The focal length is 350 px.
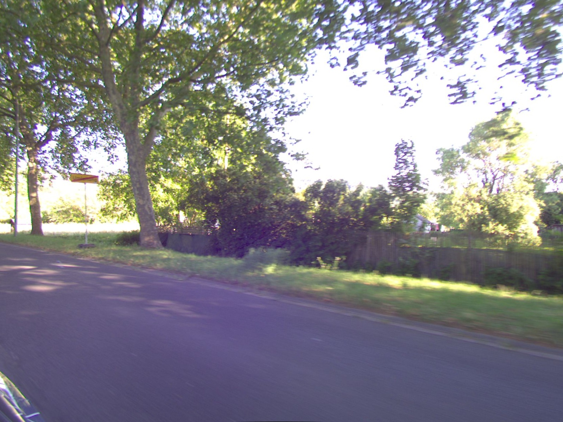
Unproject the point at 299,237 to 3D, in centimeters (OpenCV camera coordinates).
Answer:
(79, 114, 1572)

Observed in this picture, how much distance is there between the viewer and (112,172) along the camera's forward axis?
2773cm

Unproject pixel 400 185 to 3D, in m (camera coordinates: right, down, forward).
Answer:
(5.06, -1.03, 14.92)

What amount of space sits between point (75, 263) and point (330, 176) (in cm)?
1074

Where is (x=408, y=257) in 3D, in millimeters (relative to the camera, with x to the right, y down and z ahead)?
(4901, 1735, 13520)

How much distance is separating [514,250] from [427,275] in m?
2.93

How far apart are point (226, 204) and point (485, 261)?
11254mm

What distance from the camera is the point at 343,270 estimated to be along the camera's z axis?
14.5 m

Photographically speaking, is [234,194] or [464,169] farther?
[464,169]

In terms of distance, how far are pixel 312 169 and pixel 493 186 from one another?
3610 cm

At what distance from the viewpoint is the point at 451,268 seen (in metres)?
12.4

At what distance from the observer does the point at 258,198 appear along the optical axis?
1547 cm

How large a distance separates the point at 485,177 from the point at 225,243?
36326 millimetres

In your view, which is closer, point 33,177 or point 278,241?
point 278,241

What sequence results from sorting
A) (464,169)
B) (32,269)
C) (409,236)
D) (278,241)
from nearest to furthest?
(32,269) < (409,236) < (278,241) < (464,169)

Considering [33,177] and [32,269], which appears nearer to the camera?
[32,269]

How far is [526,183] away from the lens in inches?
1423

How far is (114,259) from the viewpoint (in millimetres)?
10534

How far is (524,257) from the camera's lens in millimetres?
11061

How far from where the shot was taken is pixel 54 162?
25.9 meters

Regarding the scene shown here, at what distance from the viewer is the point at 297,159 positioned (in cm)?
1219

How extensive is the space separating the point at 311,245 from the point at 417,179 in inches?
213

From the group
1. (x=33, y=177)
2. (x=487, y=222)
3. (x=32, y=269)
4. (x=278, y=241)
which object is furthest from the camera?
(x=487, y=222)
